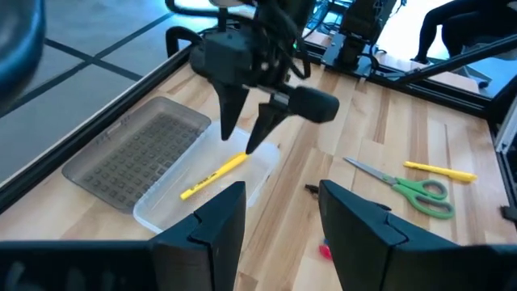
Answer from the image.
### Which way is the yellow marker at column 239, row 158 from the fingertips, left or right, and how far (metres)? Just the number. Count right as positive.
-0.047

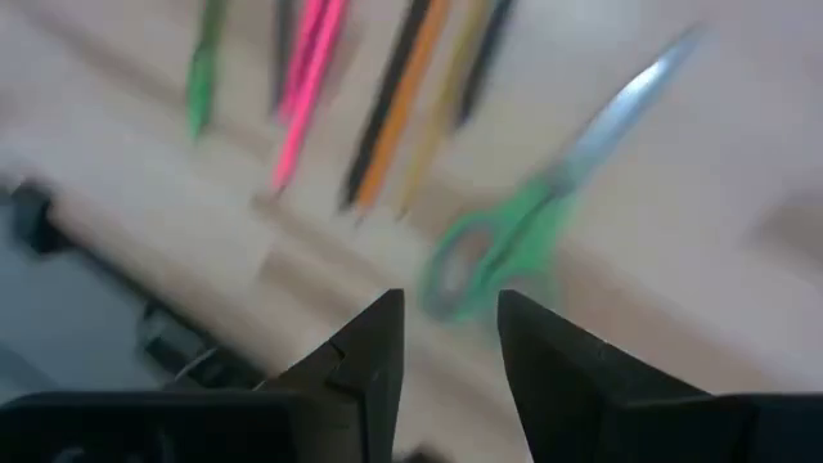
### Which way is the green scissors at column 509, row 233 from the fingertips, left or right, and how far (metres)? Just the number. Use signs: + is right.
+0.042

